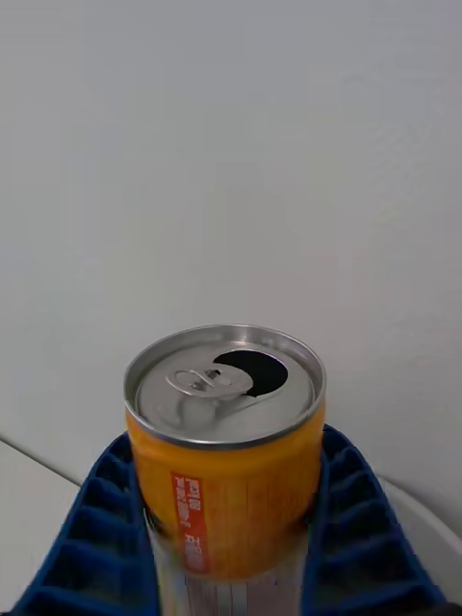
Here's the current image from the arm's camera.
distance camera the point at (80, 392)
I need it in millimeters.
It's 387 millimeters away.
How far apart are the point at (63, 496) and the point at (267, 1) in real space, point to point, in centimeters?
Best guess: 56.6 centimeters.
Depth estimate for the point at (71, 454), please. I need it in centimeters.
About 47.8 centimeters from the camera.
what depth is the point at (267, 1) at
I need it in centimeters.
Its depth is about 15.1 centimeters.
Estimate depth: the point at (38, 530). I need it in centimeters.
It's about 46.5 centimeters away.
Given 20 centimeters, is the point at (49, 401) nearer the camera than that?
no
